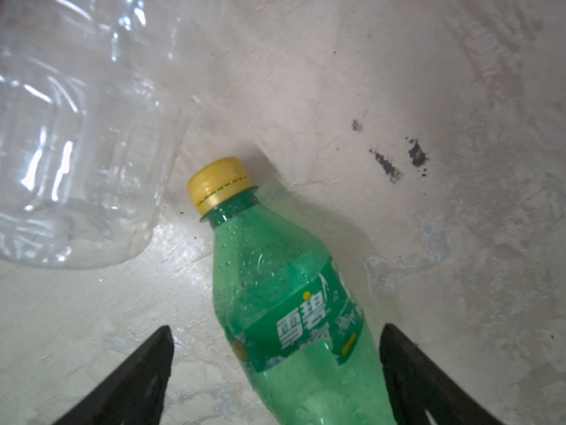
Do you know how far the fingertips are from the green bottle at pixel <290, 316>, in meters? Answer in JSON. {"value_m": 0.014}
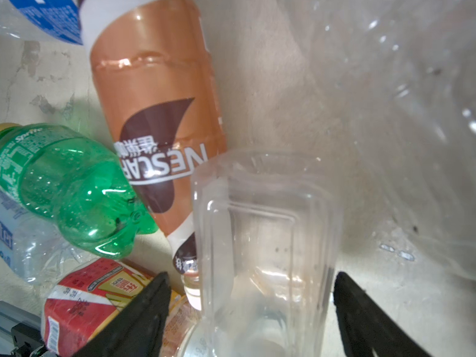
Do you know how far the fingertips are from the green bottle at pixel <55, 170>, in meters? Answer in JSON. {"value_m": 0.137}
